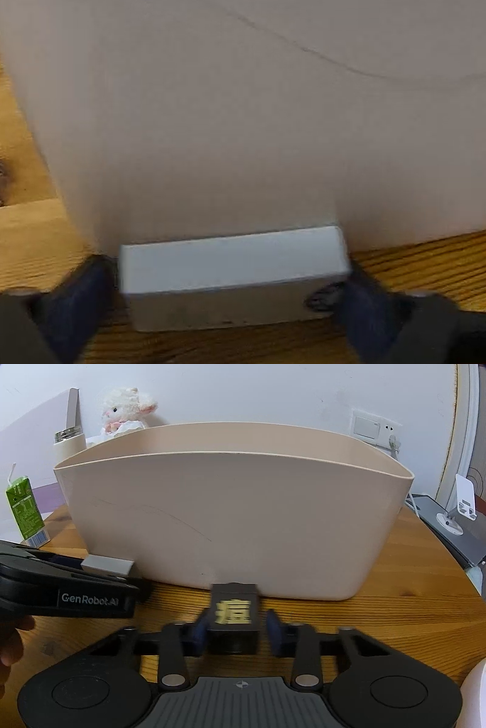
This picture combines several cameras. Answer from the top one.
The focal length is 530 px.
the large beige bin located at column 363, row 74 distance from lens: 10.1 centimetres
estimated 3D distance, the small white box located at column 232, row 278 to the large beige bin located at column 363, row 74: 6.2 centimetres
the small white box located at column 232, row 278 end-to-end length: 5.9 centimetres
